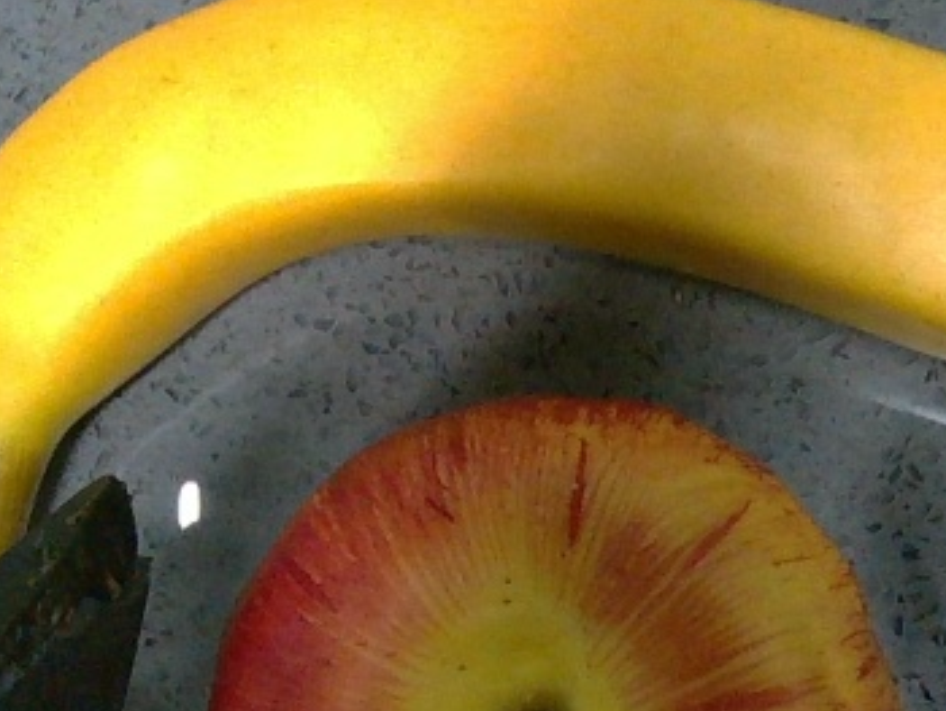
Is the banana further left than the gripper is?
no
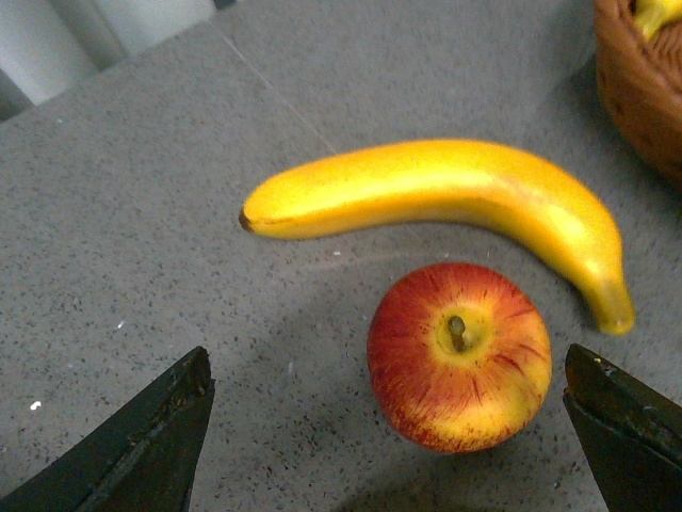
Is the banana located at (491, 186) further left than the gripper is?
no
